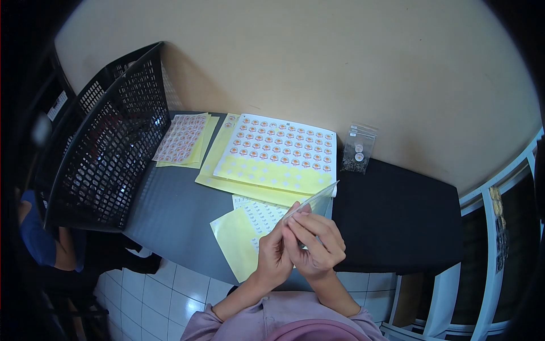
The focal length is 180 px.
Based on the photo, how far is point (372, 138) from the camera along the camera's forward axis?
1.694ft

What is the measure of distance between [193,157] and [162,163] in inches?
4.64

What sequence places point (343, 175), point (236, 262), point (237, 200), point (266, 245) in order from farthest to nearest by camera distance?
point (343, 175)
point (237, 200)
point (236, 262)
point (266, 245)

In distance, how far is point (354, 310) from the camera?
0.841ft

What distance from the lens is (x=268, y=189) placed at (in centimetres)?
44.7

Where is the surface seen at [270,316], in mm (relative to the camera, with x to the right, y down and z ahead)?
(-19, 221, 216)

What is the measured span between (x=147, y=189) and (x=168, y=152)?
14.2cm

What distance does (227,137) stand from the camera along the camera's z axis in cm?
51.8

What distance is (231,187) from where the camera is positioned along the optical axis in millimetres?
446

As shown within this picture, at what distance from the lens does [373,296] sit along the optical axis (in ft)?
3.494

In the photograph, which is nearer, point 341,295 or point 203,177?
point 341,295

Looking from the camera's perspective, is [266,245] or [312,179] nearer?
[266,245]

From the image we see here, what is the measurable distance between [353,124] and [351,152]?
0.092 meters

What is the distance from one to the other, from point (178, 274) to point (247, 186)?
1218mm

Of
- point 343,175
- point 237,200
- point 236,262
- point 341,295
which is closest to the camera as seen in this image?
point 341,295

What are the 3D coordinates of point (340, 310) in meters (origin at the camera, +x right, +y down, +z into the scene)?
(0.108, 0.244, 0.245)

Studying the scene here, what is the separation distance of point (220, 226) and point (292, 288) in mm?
226

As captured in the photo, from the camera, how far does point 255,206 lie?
43.3cm

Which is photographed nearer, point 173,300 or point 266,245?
point 266,245

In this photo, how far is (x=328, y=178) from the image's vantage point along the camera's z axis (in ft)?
1.522

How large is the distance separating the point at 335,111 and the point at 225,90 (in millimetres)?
362

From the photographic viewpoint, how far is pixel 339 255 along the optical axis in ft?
0.634

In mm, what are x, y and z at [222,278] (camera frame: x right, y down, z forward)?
(-140, 233, 349)
